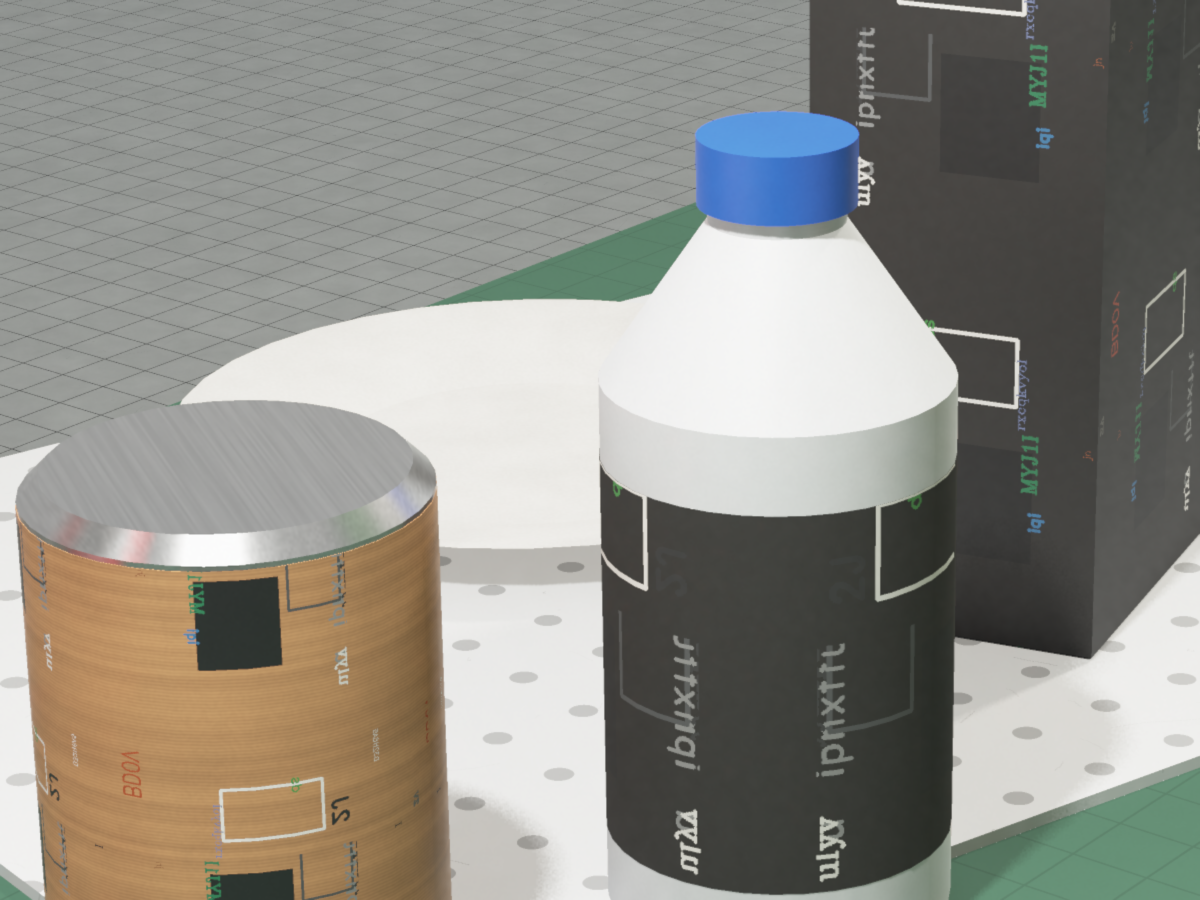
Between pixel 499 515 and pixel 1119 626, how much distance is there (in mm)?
156

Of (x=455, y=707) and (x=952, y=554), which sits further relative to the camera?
(x=455, y=707)

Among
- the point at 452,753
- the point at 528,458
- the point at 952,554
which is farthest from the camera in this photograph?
the point at 528,458

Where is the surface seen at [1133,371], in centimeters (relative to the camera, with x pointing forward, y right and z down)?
(87.8, 11.8, -1.7)

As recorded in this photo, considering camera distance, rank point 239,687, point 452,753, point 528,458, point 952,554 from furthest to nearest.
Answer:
point 528,458 > point 452,753 > point 952,554 > point 239,687

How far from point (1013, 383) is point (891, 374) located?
148mm

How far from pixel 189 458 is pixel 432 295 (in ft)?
11.154

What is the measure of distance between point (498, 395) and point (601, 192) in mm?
3395

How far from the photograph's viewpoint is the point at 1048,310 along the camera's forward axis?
0.856 meters

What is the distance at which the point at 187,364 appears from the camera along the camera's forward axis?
390.8 centimetres

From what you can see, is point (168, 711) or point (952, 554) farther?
point (952, 554)

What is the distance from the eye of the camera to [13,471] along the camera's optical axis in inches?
39.44

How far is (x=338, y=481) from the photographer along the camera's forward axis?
68.8cm

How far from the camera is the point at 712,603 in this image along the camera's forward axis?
28.61 inches

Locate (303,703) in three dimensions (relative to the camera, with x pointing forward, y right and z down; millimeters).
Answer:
(675, -51, 43)

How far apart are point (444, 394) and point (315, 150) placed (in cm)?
358.4

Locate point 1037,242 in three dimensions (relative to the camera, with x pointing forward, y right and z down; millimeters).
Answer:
(852, 94, -45)

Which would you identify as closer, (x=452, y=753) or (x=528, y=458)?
(x=452, y=753)

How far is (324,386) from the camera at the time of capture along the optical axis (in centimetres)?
102.8

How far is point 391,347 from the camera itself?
41.38 inches

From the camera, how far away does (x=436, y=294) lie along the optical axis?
13.440ft

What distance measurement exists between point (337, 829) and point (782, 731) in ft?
0.305

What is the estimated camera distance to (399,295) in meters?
4.096
